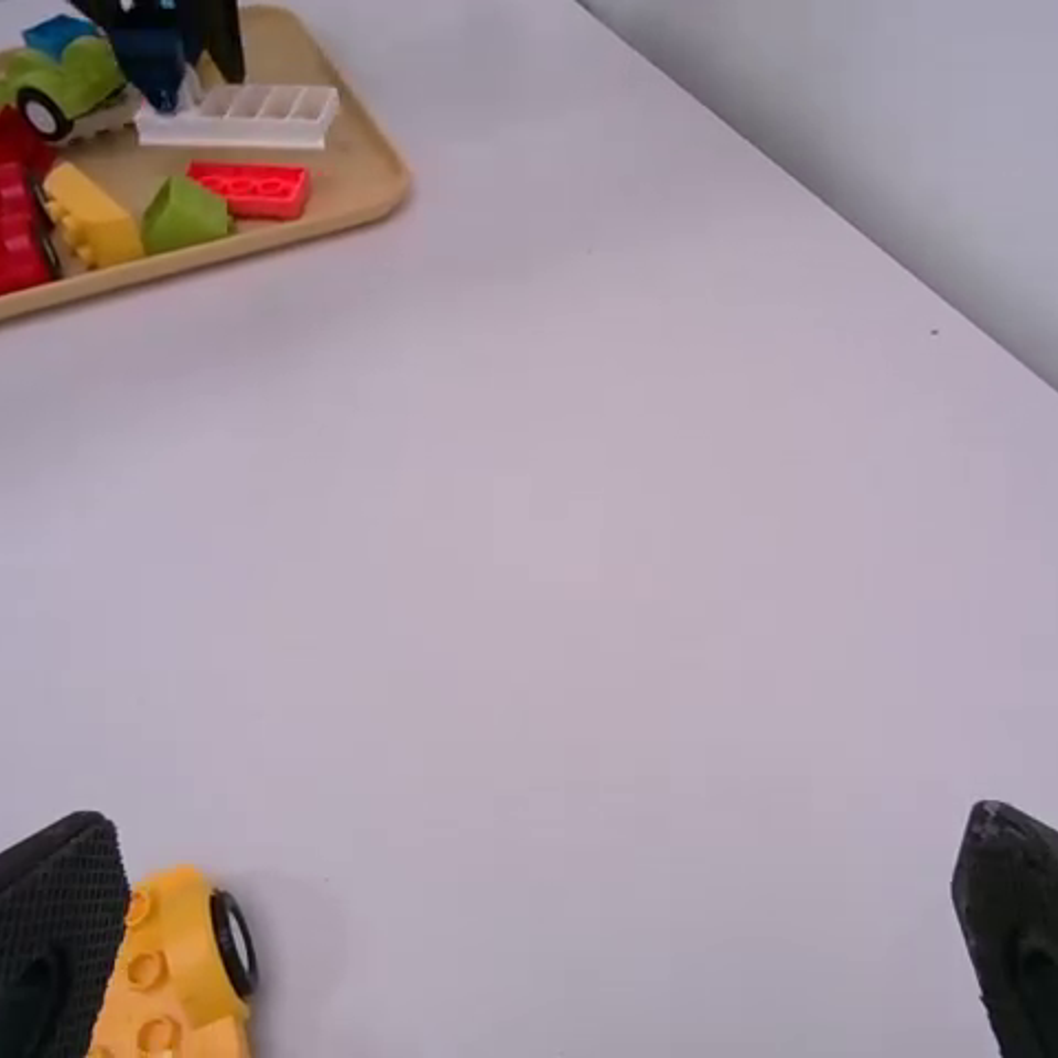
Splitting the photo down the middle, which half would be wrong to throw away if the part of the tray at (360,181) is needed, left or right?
Left

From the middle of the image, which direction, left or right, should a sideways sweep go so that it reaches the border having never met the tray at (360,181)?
Right

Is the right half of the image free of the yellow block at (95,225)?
Yes

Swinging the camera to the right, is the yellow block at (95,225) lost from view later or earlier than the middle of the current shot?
Earlier

